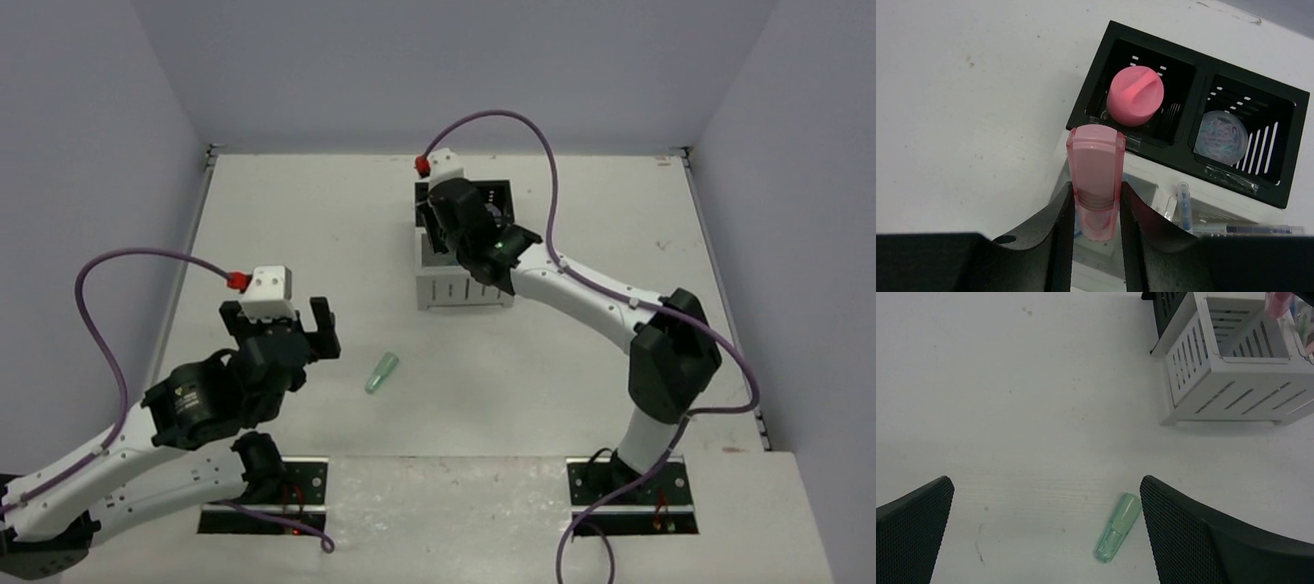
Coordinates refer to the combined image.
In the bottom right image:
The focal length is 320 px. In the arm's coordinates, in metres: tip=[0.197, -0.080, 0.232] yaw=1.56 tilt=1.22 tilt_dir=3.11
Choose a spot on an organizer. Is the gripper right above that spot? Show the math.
Organizer: at (1233, 418)
Where the gripper would land: (1039, 543)
Offset right in the image ≈ 0.245 m
Offset up in the image ≈ 0.153 m
Image right, in the arm's axes = (cos(yaw), sin(yaw)) = (cos(1.56), sin(1.56)) = (0.011, 1.000)
Image up, in the arm's axes = (-sin(yaw), cos(yaw)) = (-1.000, 0.011)
Move = offset right × image right + offset up × image up = 0.245 × (0.011, 1.000) + 0.153 × (-1.000, 0.011) = (-0.150, 0.247) m
New position = tip + move = (0.197, -0.080) + (-0.150, 0.247) = (0.047, 0.167) m
Distance to move = √((-0.150)² + 0.247²) = 0.289 m
Lined up (within 0.02 m)? 0.289 ≥ 0.02, so no
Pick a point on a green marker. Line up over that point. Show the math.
Green marker: at (1117, 527)
Where the gripper would land: (1039, 543)
Offset right in the image ≈ 0.089 m
Offset up in the image ≈ 0.016 m
Image right, in the arm's axes = (cos(yaw), sin(yaw)) = (cos(1.56), sin(1.56)) = (0.011, 1.000)
Image up, in the arm's axes = (-sin(yaw), cos(yaw)) = (-1.000, 0.011)
Move = offset right × image right + offset up × image up = 0.089 × (0.011, 1.000) + 0.016 × (-1.000, 0.011) = (-0.015, 0.089) m
New position = tip + move = (0.197, -0.080) + (-0.015, 0.089) = (0.182, 0.009) m
Distance to move = √((-0.015)² + 0.089²) = 0.090 m
Lined up before the move (within 0.02 m)? 0.090 ≥ 0.02, so no
